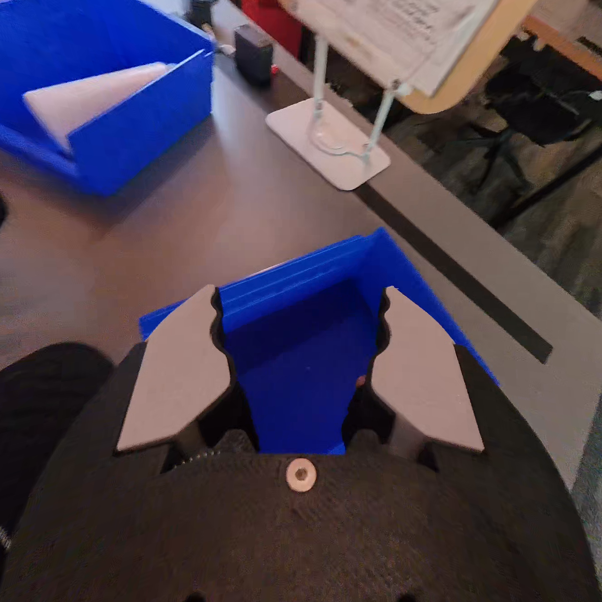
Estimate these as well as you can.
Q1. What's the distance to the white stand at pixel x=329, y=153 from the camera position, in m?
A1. 0.485

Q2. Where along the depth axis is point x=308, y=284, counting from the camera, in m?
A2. 0.328

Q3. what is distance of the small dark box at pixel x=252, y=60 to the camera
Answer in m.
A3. 0.501

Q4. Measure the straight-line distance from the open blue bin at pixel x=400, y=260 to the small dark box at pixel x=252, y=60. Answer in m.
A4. 0.520

